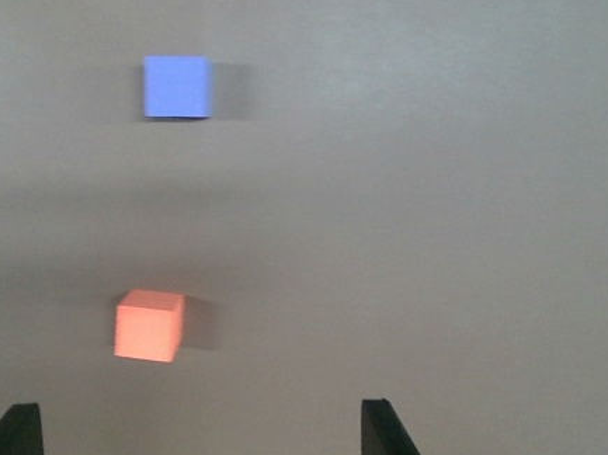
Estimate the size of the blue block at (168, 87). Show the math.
Physical span ≈ 6.7 cm
Opposite edges: (145, 87), (211, 87)
Apparent span = 211 − 145 = 66 px
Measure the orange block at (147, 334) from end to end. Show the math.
Physical span ≈ 7.7 cm
Opposite edges: (145, 358), (152, 291)
Apparent span = √((152 − 145)² + (358 − 291)²) = 67 px
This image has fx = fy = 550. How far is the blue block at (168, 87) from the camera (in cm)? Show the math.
Distance = focal length × physical span ÷ apparent span = 550 × 6.7 ÷ 66 = 55.8 cm
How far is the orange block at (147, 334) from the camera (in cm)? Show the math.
Distance = focal length × physical span ÷ apparent span = 550 × 7.7 ÷ 67 = 63.2 cm
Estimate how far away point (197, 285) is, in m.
0.649
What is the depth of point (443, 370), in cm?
64.3
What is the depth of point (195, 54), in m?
0.599
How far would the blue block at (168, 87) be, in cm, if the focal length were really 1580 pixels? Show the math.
Distance = focal length × physical span ÷ apparent span = 1580 × 6.7 ÷ 66 = 160.4 cm
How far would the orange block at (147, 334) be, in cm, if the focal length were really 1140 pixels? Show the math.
Distance = focal length × physical span ÷ apparent span = 1140 × 7.7 ÷ 67 = 131.0 cm
